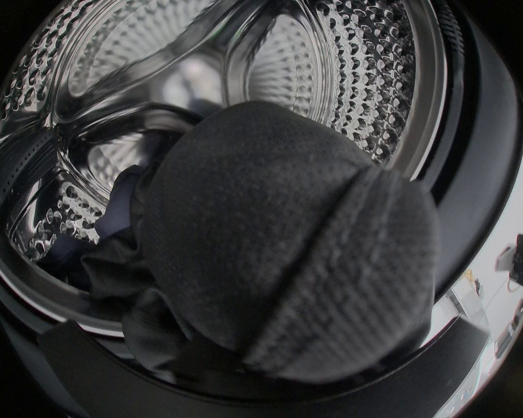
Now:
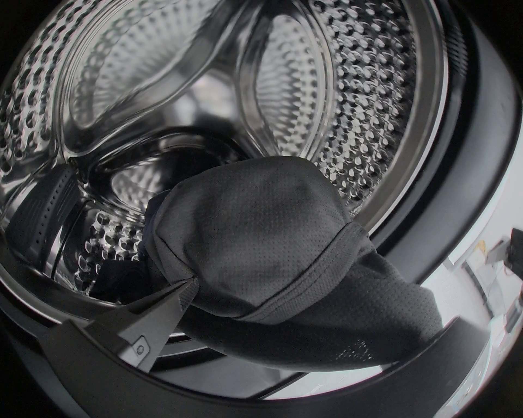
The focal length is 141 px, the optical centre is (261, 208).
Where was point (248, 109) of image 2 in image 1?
[235, 96]
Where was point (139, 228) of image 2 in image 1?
[108, 209]
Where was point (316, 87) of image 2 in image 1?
[314, 92]
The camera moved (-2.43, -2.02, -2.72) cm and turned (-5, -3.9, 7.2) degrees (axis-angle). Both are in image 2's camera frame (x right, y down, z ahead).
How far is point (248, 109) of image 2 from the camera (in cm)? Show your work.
Same point in image 1: (235, 96)
Lens distortion: too large to triangulate
Depth by eye ≈ 18.3 cm
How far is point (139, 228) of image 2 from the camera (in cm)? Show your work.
Same point in image 1: (108, 209)
Lens distortion: too large to triangulate
Depth by eye ≈ 22.1 cm
